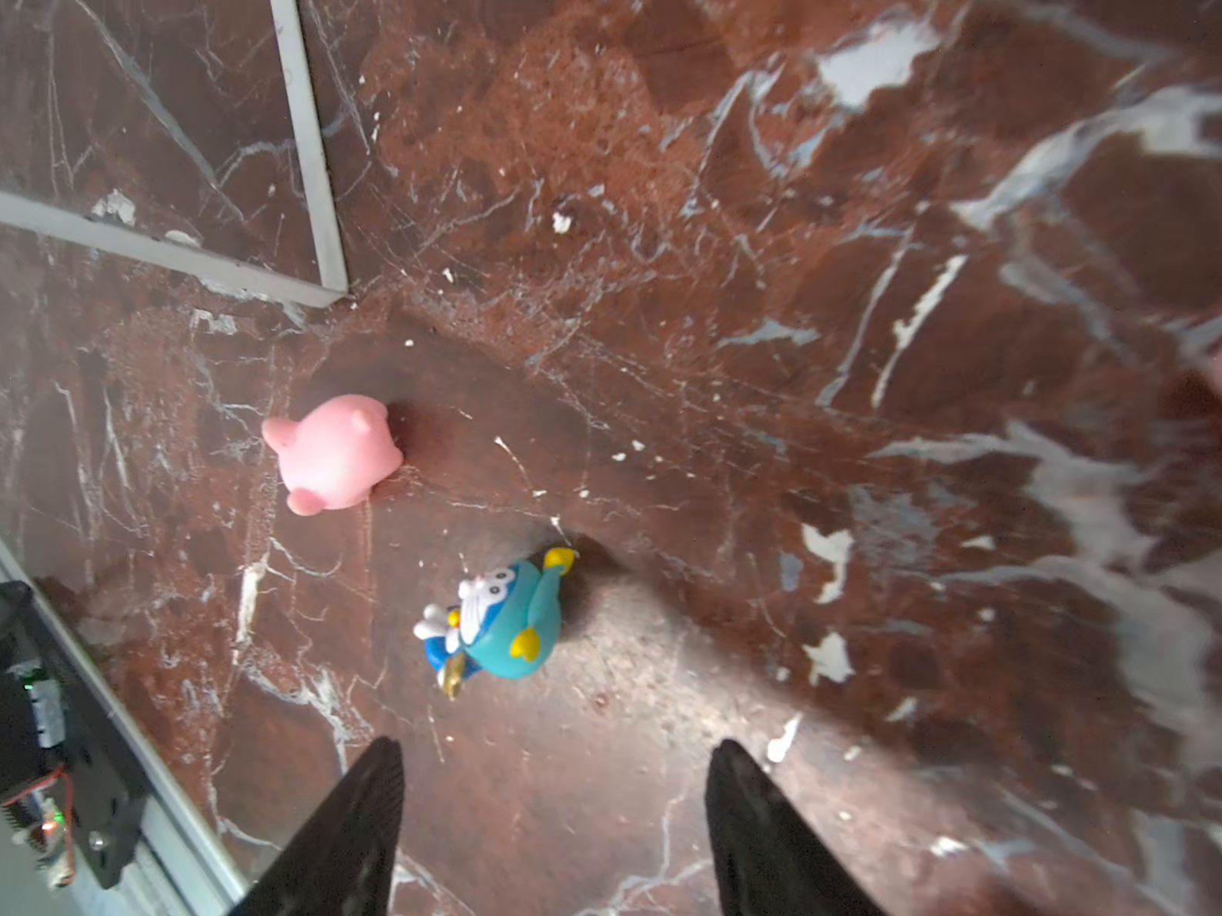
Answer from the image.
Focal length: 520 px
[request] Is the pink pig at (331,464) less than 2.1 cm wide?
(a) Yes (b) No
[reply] b
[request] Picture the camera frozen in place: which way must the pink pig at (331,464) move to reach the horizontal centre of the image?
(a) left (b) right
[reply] b
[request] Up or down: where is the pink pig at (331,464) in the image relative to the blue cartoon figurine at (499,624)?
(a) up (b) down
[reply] a
